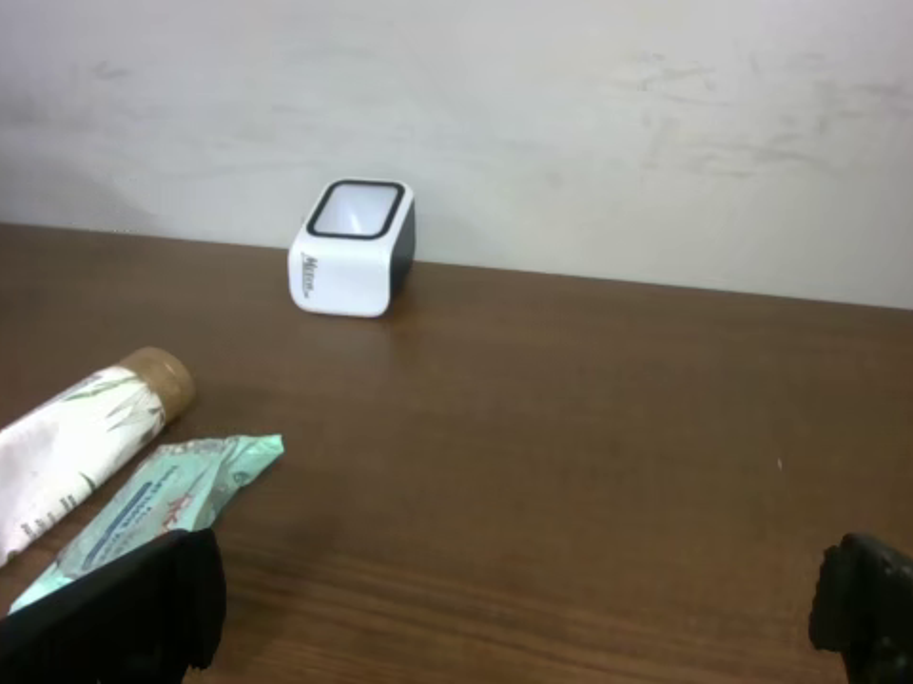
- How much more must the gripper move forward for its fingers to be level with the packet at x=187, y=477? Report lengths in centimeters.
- 17.3 centimeters
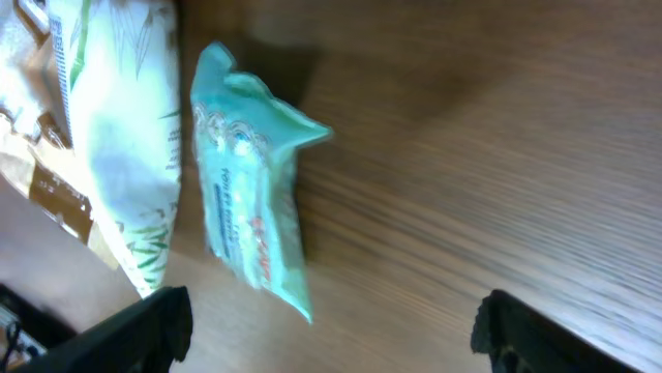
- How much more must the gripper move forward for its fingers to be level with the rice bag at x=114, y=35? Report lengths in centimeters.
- 8.5 centimeters
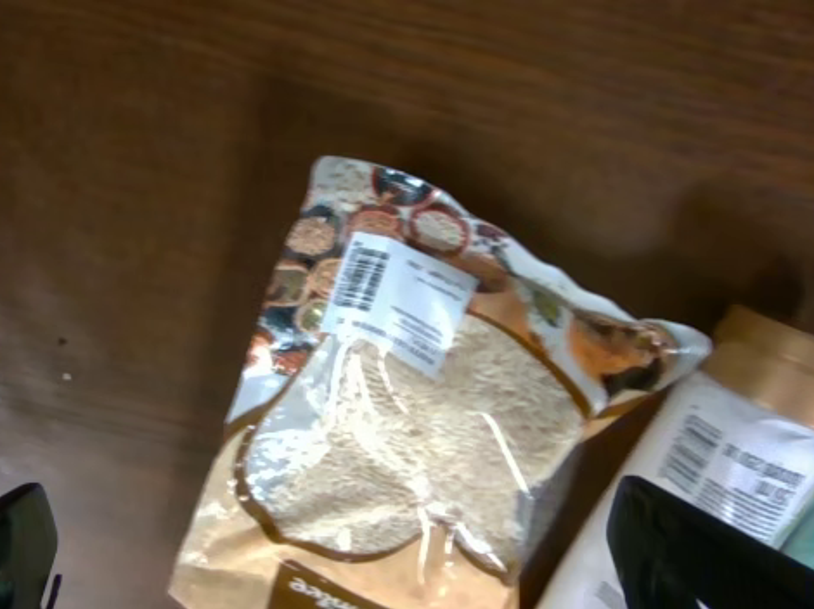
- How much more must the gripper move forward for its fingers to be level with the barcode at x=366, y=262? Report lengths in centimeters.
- 11.6 centimeters
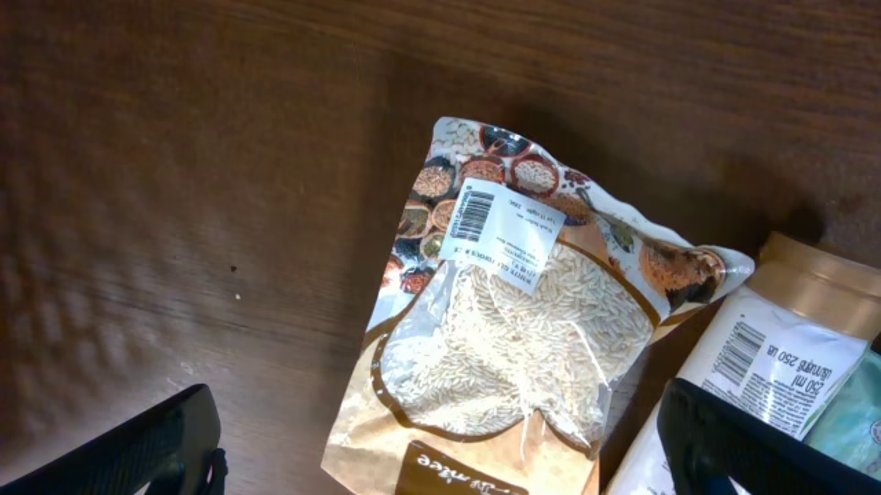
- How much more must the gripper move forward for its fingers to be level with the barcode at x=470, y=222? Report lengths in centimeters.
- 11.5 centimeters
